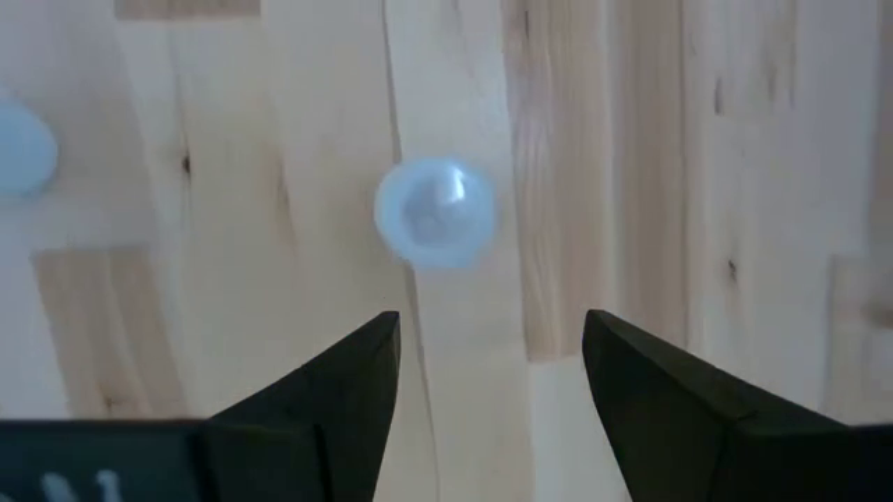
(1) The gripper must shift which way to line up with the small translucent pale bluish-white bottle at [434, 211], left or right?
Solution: left
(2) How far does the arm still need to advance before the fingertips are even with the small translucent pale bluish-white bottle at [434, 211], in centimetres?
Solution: 2
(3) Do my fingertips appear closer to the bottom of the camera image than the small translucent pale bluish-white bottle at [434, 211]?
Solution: yes
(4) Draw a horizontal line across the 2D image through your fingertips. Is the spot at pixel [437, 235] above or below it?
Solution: above
